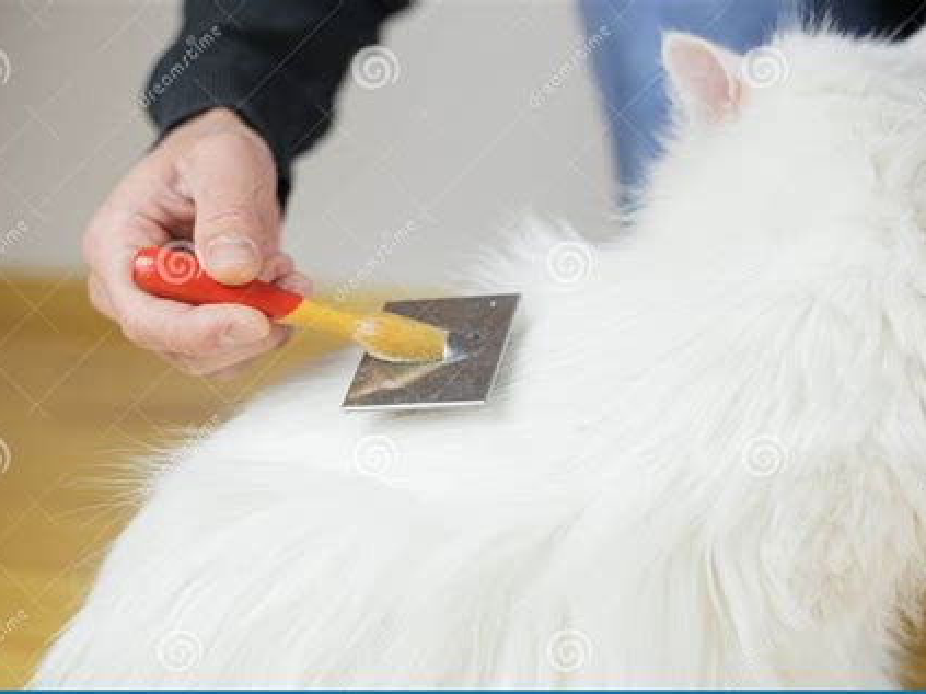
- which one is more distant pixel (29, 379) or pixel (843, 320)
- pixel (29, 379)
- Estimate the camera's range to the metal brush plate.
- 81.8 centimeters
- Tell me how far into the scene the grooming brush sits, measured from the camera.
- 83.3 centimeters
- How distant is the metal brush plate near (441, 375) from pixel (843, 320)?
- 17.1 centimeters
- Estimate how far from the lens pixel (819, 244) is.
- 77.3 centimeters
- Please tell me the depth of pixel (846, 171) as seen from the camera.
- 78.7 centimeters
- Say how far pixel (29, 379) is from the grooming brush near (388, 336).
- 23.5 centimeters
